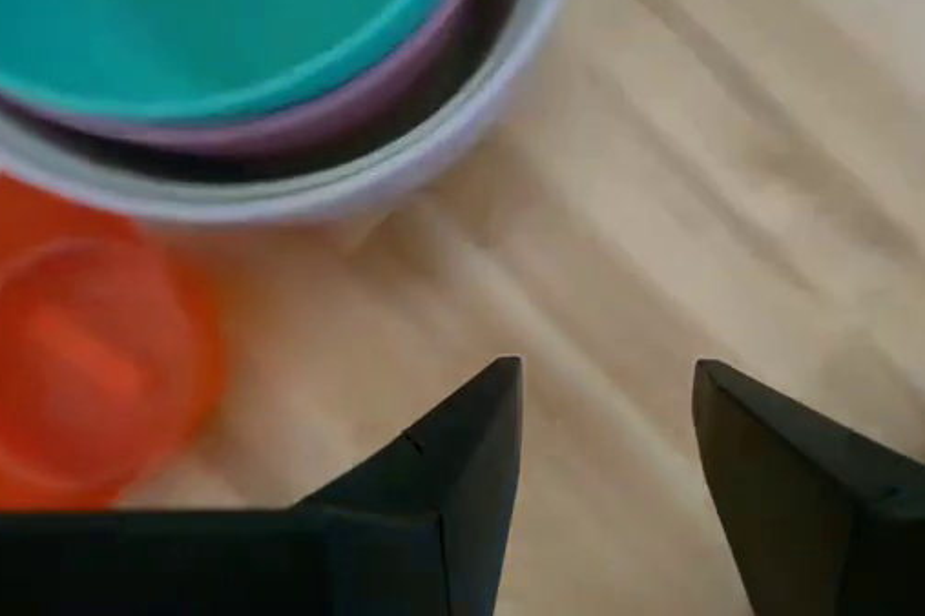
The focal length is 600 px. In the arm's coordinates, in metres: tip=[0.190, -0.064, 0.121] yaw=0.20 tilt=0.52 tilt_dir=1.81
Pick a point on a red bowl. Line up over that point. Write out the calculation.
Red bowl: at (73, 370)
Where the gripper would land: (583, 385)
Error right in the picture ~ -0.204 m
Error up in the picture ~ 0.004 m
Picture right, in the arm's axes = (cos(yaw), sin(yaw)) = (cos(0.20), sin(0.20)) = (0.980, 0.199)
Picture up, in the arm's axes = (-sin(yaw), cos(yaw)) = (-0.199, 0.980)
Move = error right * picture right + error up * picture up = -0.204 * (0.980, 0.199) + 0.004 * (-0.199, 0.980) = (-0.201, -0.037) m
Target = tip + move = (0.190, -0.064) + (-0.201, -0.037) = (-0.011, -0.101) m
Length of the move = sqrt((-0.201)**2 + (-0.037)**2) = 0.204 m
Lined up before the move (within 0.02 m)? 0.204 >= 0.02, so no
